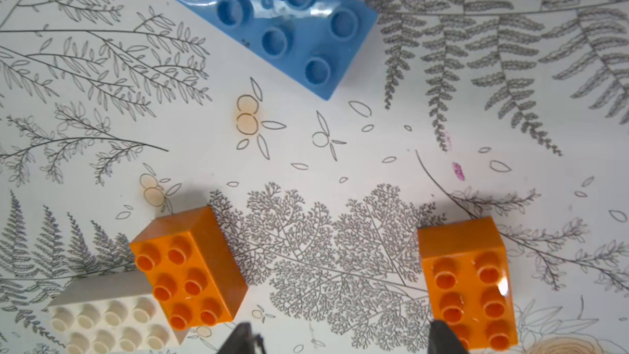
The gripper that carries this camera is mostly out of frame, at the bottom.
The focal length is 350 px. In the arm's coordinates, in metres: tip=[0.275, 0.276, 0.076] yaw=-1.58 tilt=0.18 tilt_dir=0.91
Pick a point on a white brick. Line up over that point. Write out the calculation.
White brick: pixel (113, 321)
Where the gripper would land: (359, 211)
Offset right in the image ≈ -0.115 m
Offset up in the image ≈ -0.054 m
Image right, in the arm's axes = (cos(yaw), sin(yaw)) = (cos(-1.58), sin(-1.58)) = (-0.009, -1.000)
Image up, in the arm's axes = (-sin(yaw), cos(yaw)) = (1.000, -0.009)
Move = offset right · image right + offset up · image up = -0.115 · (-0.009, -1.000) + (-0.054) · (1.000, -0.009) = (-0.053, 0.115) m
New position = tip + move = (0.275, 0.276) + (-0.053, 0.115) = (0.222, 0.391) m
Distance to move = √((-0.053)² + 0.115²) = 0.127 m
Lined up before moving (within 0.02 m)? 0.127 ≥ 0.02, so no
